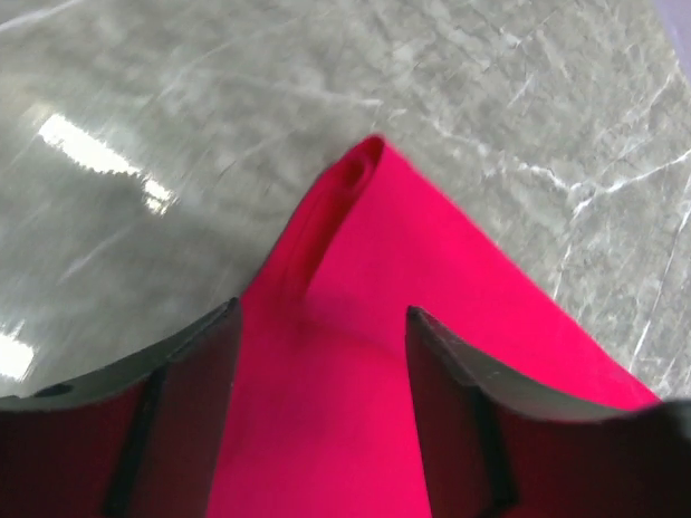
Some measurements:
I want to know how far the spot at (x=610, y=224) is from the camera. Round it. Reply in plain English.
The spot at (x=610, y=224) is at a depth of 13 inches.
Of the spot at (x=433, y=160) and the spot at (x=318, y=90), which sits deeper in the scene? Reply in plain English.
Of the two, the spot at (x=433, y=160) and the spot at (x=318, y=90), the farther is the spot at (x=433, y=160).
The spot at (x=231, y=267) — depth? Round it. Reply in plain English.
Relative to the camera, the spot at (x=231, y=267) sits at a depth of 7 inches.
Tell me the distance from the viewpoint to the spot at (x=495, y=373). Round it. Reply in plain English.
The distance between the lens and the spot at (x=495, y=373) is 4 inches.
